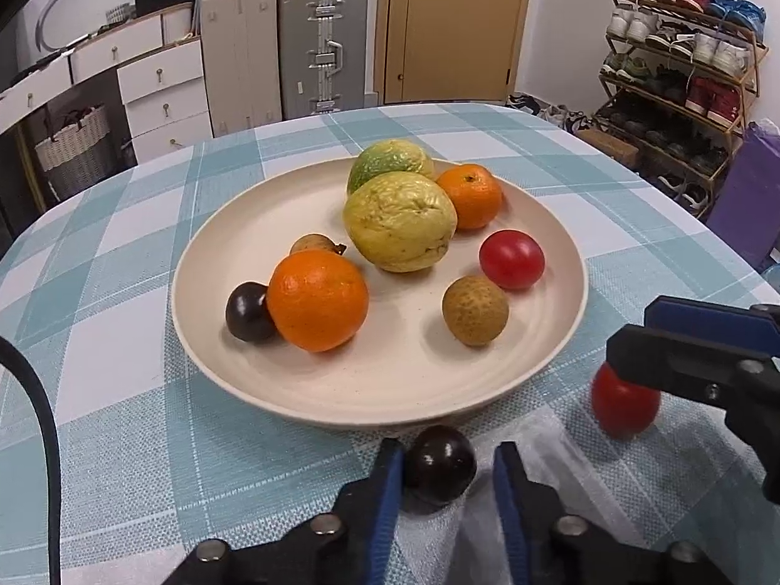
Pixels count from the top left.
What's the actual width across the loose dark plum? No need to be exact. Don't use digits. Two centimetres
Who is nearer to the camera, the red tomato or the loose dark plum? The loose dark plum
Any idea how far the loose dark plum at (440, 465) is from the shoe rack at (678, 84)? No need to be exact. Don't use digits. One hundred seventy-four centimetres
